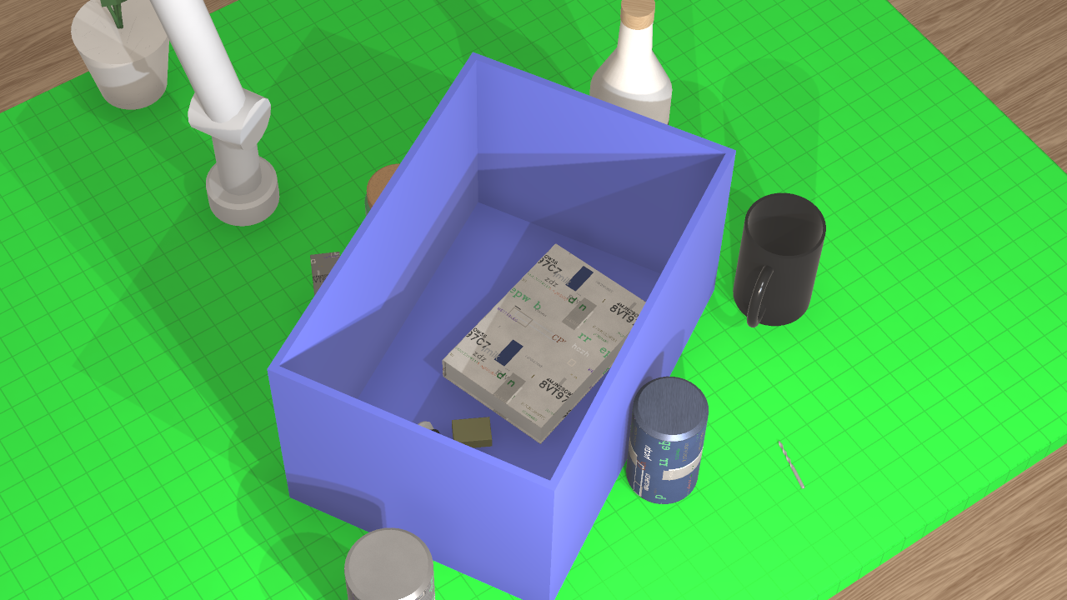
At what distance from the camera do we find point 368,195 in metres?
1.929

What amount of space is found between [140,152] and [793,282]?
2.221ft

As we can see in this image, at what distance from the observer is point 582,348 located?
75.14 inches

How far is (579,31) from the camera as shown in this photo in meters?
2.171

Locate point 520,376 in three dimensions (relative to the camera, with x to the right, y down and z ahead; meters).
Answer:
(-0.012, 0.071, 1.891)

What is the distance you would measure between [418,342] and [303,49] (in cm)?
39.2

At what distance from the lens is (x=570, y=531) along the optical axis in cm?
174.6

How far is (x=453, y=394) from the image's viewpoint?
191.3cm

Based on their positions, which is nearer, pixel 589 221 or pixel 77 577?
pixel 77 577

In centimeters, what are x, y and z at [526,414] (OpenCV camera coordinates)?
(-0.6, 10.5, 186.8)

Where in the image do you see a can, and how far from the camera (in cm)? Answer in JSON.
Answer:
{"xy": [666, 439], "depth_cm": 175.6}

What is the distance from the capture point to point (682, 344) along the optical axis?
1.930 meters

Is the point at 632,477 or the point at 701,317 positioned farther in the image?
the point at 701,317

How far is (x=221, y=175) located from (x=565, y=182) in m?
0.337

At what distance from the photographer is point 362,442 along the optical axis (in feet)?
5.568

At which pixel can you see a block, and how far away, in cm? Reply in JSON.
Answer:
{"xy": [473, 432], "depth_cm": 187.5}

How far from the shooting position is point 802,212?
6.309ft

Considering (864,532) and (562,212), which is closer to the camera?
(864,532)

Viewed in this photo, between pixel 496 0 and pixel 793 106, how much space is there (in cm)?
34.2
